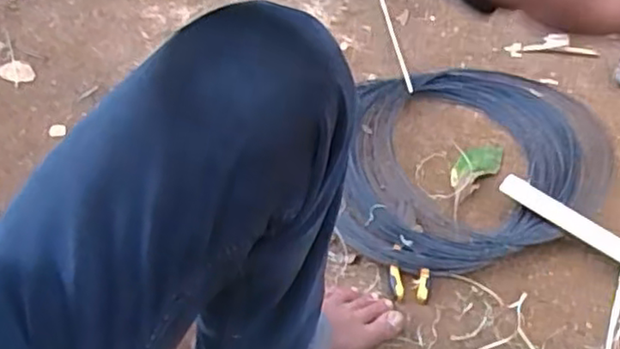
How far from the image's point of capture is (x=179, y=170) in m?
0.392

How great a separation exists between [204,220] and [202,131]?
5.6cm

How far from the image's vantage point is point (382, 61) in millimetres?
1026

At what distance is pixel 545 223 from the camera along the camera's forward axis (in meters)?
0.792

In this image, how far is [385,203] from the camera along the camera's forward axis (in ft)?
2.771

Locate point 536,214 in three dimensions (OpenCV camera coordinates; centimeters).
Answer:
(28.3, 5.0, 80.0)

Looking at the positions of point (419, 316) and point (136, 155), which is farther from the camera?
point (419, 316)

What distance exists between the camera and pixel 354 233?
2.630 feet

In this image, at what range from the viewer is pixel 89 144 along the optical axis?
16.30 inches

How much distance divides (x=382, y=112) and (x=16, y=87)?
578 mm

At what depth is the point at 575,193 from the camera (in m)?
0.838

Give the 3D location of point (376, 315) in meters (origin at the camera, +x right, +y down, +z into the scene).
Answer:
(0.077, 0.163, 0.743)

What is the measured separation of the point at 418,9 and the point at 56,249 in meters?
0.807

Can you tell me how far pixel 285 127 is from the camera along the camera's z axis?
382 mm

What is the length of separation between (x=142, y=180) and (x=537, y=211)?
559 millimetres

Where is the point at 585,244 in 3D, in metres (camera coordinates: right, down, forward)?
(0.347, 0.088, 0.802)

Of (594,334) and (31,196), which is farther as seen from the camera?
(594,334)

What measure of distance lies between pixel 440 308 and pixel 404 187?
180 mm

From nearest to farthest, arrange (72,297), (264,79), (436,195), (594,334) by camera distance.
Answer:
(264,79) < (72,297) < (594,334) < (436,195)

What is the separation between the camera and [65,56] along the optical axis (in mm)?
1099

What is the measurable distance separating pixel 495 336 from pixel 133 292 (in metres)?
0.468

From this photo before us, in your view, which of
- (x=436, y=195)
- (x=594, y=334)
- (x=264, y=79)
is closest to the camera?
(x=264, y=79)

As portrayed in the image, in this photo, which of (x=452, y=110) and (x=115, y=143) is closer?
(x=115, y=143)
